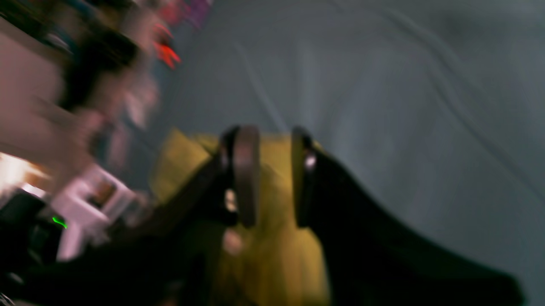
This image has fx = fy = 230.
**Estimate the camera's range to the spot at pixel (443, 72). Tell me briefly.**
The camera is 0.18 m from the spot at pixel (443, 72).

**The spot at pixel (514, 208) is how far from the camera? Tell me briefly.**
It's about 0.14 m away.

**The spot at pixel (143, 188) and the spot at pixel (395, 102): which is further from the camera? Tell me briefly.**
The spot at pixel (143, 188) lies farther out.

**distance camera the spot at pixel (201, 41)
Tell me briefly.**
It's roughly 0.45 m from the lens.

